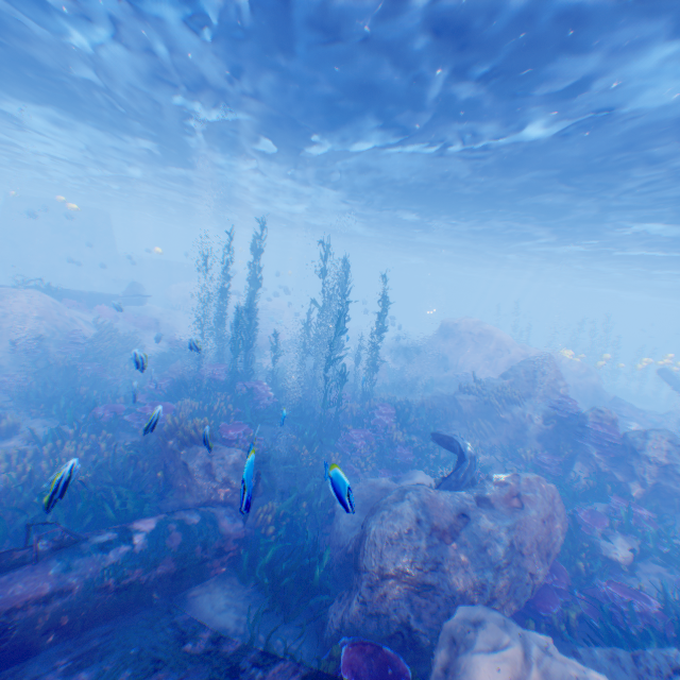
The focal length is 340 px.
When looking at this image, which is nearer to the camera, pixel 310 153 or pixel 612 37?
pixel 612 37

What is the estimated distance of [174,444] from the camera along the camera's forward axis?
978 cm

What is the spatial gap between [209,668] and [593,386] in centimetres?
2456

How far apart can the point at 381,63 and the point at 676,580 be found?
15.9 meters

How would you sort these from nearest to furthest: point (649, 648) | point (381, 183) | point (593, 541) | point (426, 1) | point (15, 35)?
1. point (649, 648)
2. point (426, 1)
3. point (593, 541)
4. point (15, 35)
5. point (381, 183)

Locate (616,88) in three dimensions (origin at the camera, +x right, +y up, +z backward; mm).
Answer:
(7562, 6865, -9289)

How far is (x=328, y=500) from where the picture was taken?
10.5m

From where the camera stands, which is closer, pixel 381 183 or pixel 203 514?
pixel 203 514

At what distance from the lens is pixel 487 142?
1334 centimetres

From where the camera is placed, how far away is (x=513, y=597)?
678 centimetres

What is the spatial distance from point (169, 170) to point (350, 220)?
15.1m

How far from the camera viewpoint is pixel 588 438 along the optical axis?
39.2ft

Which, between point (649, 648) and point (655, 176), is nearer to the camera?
point (649, 648)

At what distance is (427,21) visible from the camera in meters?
8.08

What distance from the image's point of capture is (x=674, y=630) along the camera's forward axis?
710 centimetres

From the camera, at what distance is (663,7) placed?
6844 millimetres

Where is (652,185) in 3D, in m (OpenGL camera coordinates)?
(13.56, 6.70, -14.73)

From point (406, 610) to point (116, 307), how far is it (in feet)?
50.1

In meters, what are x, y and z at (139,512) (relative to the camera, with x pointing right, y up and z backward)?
(-4.94, -4.26, -8.38)

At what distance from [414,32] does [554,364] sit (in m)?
14.2

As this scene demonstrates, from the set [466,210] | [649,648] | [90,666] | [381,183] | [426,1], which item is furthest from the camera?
[466,210]

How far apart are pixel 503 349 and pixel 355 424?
14.7 meters

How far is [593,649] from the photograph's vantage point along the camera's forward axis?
20.0 feet
